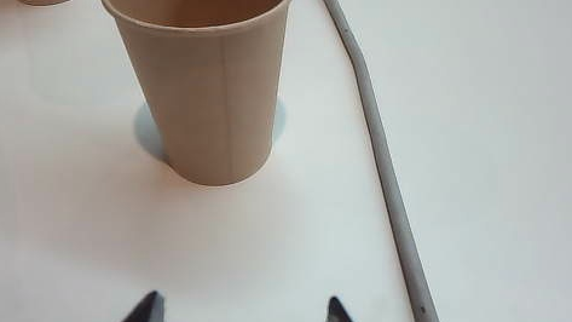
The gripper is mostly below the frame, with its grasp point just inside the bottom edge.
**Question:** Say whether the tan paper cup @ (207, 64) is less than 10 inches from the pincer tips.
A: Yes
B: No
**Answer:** A

